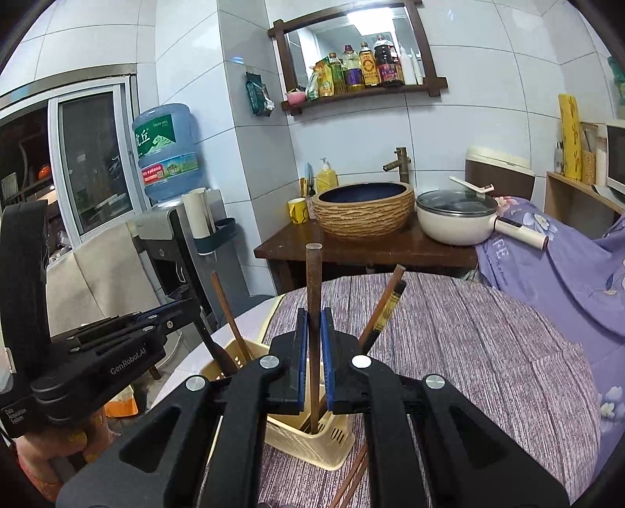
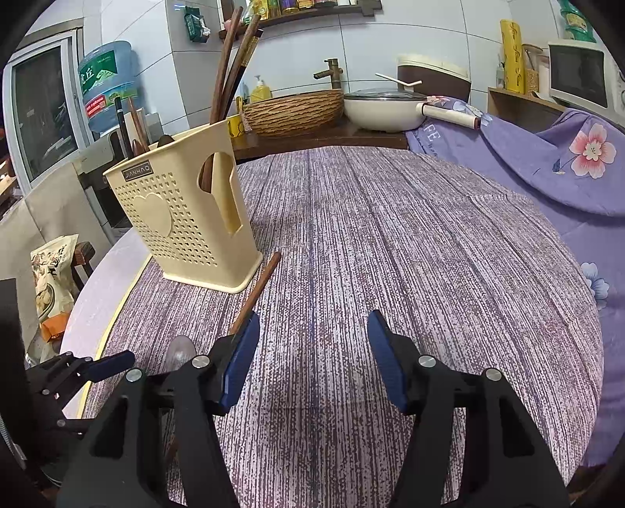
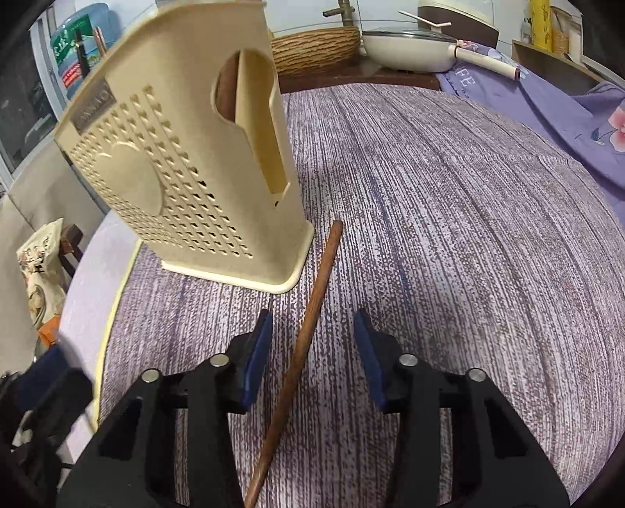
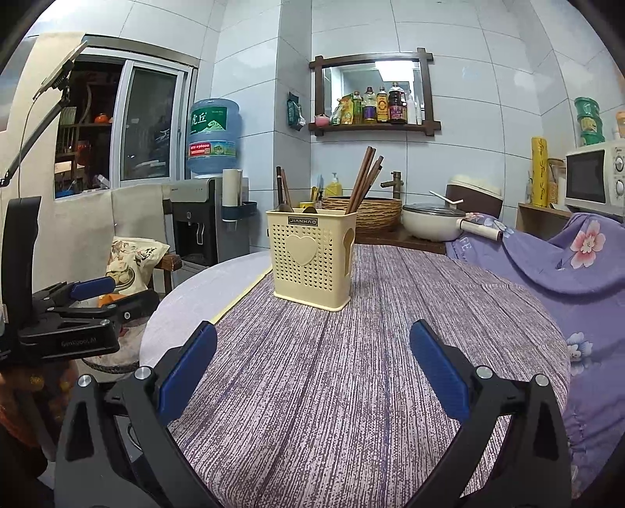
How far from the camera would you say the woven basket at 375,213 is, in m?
The woven basket at 375,213 lies at roughly 0.967 meters from the camera.
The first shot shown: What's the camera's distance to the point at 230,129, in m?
In camera coordinates, the point at 230,129 has a depth of 0.804 meters.
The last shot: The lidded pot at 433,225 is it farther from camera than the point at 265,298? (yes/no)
yes
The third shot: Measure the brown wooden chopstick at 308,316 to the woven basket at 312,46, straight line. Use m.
The distance from the brown wooden chopstick at 308,316 to the woven basket at 312,46 is 0.682 meters.
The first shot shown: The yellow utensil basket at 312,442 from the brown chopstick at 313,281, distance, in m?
From the yellow utensil basket at 312,442 to the brown chopstick at 313,281 it is 0.137 meters.
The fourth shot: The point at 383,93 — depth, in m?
The distance from the camera to the point at 383,93 is 1.088 meters.
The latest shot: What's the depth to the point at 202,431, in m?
From the lens, the point at 202,431 is about 0.154 meters away.
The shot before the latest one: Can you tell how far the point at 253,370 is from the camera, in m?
The depth of the point at 253,370 is 0.077 meters.
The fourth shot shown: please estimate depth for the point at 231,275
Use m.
The point at 231,275 sits 0.535 meters from the camera.
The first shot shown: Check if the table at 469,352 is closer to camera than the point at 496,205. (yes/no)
yes
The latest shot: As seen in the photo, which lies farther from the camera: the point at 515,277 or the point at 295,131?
Between the point at 515,277 and the point at 295,131, the object deeper in the scene is the point at 295,131.
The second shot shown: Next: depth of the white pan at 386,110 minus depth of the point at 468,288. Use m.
The extra depth of the white pan at 386,110 over the point at 468,288 is 0.396 meters.
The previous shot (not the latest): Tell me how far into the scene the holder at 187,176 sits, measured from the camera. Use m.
Along the camera's viewing axis, the holder at 187,176 is 0.083 meters out.
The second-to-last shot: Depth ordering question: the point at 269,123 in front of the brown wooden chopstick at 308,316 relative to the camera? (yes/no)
yes
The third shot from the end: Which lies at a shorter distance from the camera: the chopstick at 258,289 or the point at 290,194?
Between the point at 290,194 and the chopstick at 258,289, the nearer to the camera turns out to be the chopstick at 258,289.
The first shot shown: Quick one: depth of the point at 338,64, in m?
The camera is separated from the point at 338,64 by 0.815 meters.
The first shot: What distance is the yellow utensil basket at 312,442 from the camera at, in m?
The yellow utensil basket at 312,442 is at a depth of 0.145 meters.
